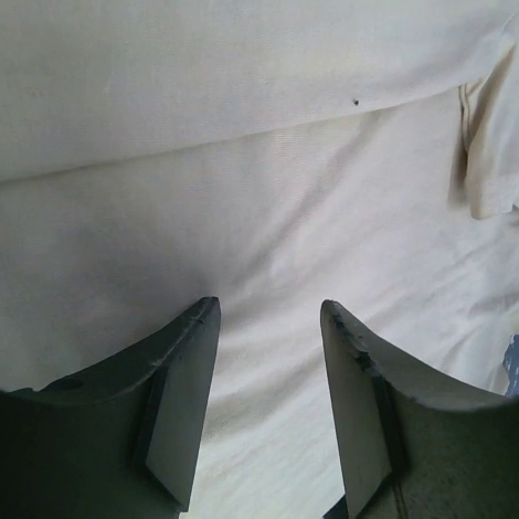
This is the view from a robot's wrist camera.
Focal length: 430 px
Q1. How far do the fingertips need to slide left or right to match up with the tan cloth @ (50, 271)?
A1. Left: 5.5 cm

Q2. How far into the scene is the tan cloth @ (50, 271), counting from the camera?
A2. About 11.0 cm

